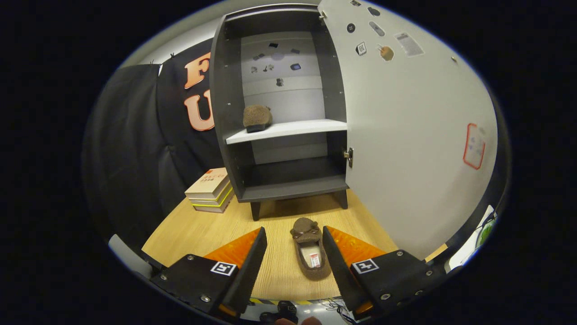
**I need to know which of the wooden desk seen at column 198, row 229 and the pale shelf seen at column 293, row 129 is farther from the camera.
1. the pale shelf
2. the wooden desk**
2

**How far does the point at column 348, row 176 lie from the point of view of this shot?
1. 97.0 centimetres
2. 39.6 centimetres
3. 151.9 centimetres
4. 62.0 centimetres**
2

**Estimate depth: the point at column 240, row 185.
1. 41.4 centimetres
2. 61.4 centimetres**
1

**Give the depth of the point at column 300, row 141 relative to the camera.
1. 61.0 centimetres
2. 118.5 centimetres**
1

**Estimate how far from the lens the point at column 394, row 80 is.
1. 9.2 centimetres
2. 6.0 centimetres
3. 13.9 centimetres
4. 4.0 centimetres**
3

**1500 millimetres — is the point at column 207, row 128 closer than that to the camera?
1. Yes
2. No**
1

